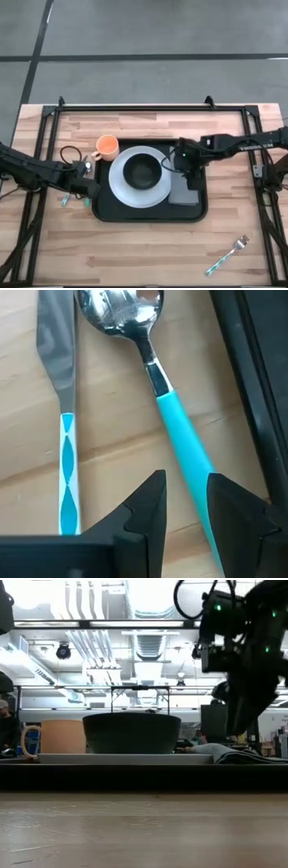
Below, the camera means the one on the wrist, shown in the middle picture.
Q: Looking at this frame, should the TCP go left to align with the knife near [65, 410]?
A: Yes.
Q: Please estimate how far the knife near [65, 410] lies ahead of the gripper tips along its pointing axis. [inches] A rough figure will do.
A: 1in.
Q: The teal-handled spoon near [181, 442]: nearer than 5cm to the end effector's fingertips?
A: Yes.
